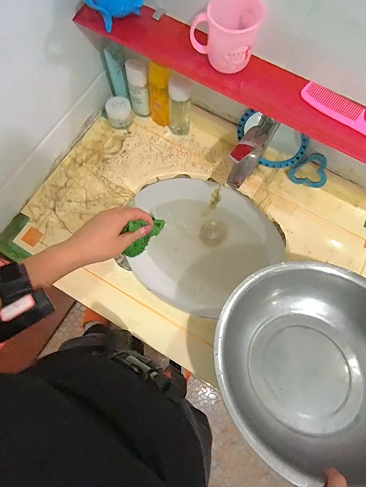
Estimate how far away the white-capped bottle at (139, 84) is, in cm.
71.3
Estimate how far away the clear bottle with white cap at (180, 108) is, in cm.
70.4
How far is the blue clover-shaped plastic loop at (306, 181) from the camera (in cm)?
68.7
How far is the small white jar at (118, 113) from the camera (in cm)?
74.6
